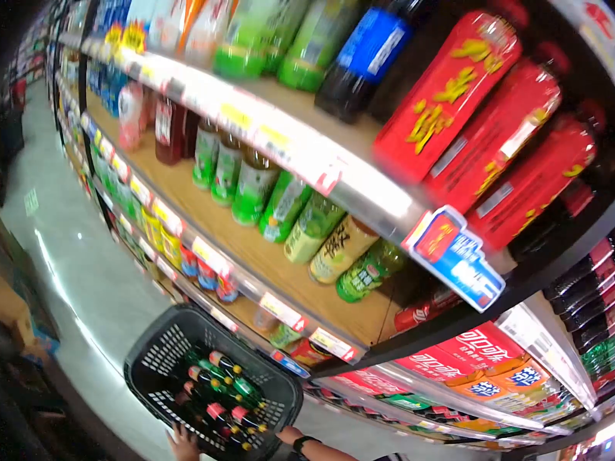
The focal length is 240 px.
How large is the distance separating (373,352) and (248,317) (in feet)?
1.27

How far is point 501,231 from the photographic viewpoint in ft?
0.62

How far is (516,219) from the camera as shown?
0.17 m

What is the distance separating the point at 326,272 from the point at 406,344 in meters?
0.20

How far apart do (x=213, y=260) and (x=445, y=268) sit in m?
0.39

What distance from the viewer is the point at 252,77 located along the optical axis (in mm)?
244

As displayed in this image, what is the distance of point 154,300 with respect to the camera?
1.13 meters

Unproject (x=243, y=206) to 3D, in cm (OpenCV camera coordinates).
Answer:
(-12.4, -4.6, 44.2)

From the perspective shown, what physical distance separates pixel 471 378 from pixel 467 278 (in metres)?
0.37

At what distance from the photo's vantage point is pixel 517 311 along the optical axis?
19.6cm

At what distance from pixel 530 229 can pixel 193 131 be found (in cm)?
69.8

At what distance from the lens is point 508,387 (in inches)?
11.94

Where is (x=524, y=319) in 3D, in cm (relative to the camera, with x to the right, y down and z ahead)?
(28.2, 11.7, 19.6)

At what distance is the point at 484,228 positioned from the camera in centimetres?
20.4

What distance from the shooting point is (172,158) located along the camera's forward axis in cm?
48.6

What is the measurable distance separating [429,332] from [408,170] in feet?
0.84

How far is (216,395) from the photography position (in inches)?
28.24

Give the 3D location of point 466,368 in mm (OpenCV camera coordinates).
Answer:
(310, 275, 331)
